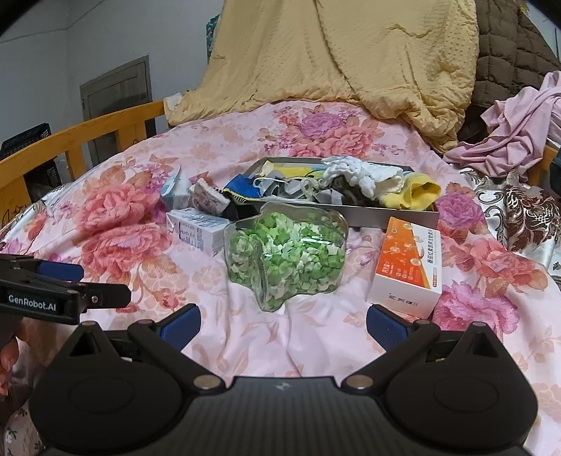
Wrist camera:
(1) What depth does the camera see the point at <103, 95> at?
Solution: 145 cm
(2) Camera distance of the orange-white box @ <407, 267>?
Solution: 26 cm
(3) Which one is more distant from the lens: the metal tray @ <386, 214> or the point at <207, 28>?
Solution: the point at <207, 28>
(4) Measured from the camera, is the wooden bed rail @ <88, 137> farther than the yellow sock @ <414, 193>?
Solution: yes
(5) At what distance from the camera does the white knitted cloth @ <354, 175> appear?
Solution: 35 cm
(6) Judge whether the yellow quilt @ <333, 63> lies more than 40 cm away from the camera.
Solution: yes
